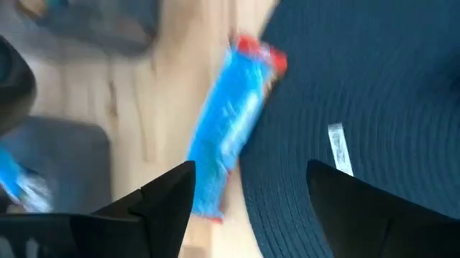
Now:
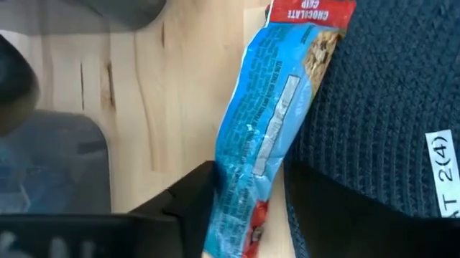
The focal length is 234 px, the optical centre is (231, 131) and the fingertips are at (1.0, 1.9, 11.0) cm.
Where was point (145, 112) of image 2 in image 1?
[139, 119]
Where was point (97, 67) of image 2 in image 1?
[103, 88]
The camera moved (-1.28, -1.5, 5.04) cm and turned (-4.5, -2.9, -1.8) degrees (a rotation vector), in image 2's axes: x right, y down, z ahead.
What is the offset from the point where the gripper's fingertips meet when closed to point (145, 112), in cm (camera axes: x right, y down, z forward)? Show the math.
Match in image 1: (139, 119)
Lens distortion: small
Without the rotation = (139, 119) rotated by (4.5, 2.9, 1.8) degrees = (152, 98)
Disparity in y = 98 - 112 = -14 px
Pixels from centre = 98 - 131 = -33 px
Depth = (focal length · move down - pixels from centre · move ahead) / disparity = (234 · (-1.5) - (-33) · 5.04) / (-14) = (-351 - (-166.32)) / (-14) = -184.68 / (-14) = 13.2 cm
Right of the camera = (x - centre x) · depth / focal length = (145 - 231) · 13.2 / 234 = -4.9 cm
Down from the camera = (y - centre y) · depth / focal length = (112 - 131) · 13.2 / 234 = -1.1 cm
Offset = (right, down, depth) - fingertips = (-4.9, -1.1, 13.2) - (1.0, 1.9, 11.0) = (-5.9, -3.0, 2.2) cm
Would the fingertips close on that exact spot? no
